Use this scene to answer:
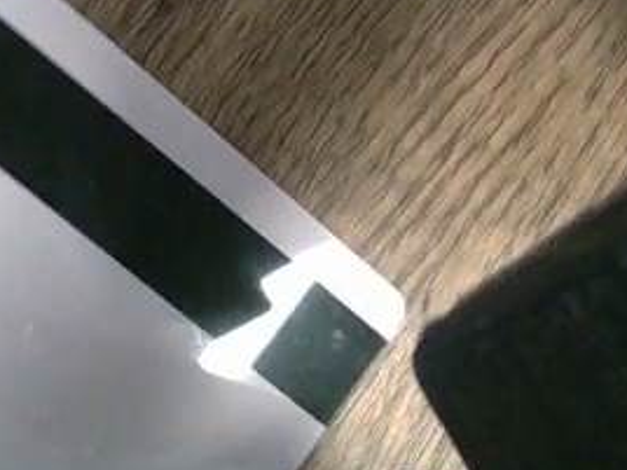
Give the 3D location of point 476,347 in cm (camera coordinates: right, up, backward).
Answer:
(0.9, -0.6, -5.5)

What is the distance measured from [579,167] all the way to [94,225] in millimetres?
62

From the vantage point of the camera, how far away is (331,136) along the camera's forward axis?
11.0cm

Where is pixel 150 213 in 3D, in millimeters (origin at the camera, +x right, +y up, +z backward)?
(-18, 2, -102)

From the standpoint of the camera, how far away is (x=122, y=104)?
0.10 m

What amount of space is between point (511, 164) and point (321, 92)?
27 millimetres

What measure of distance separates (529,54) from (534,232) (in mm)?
22

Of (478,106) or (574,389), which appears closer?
(574,389)

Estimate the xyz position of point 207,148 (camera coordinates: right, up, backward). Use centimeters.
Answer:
(-1.2, 1.0, -10.4)

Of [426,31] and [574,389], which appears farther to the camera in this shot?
[426,31]

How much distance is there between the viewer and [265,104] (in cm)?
10.6

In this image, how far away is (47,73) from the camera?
0.10 meters

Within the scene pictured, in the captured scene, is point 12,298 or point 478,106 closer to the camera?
point 12,298

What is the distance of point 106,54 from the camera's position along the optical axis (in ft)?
0.33

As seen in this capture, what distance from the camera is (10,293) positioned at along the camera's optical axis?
0.10 m

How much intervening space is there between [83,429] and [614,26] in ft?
0.27

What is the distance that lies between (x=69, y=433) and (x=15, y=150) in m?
0.03

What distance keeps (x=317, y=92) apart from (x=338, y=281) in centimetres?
2.3

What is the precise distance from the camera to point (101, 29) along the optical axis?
0.10 metres

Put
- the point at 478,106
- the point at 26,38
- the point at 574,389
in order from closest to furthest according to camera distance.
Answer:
the point at 574,389 < the point at 26,38 < the point at 478,106

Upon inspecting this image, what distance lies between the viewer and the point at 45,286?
3.85 inches

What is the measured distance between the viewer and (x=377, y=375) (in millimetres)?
114

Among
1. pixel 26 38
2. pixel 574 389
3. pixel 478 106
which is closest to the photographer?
pixel 574 389
